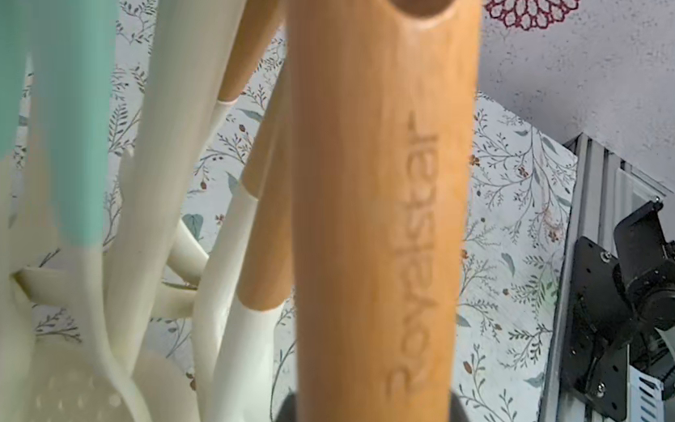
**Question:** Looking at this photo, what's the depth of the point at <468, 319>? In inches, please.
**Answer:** about 21.4 inches

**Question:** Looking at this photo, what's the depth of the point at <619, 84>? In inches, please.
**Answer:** about 29.3 inches

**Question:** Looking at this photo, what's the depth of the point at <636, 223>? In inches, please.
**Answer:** about 20.2 inches

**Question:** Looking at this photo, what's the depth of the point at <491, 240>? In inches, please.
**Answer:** about 24.0 inches

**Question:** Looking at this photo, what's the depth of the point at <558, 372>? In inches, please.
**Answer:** about 21.6 inches

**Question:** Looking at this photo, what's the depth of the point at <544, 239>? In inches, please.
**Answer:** about 25.2 inches

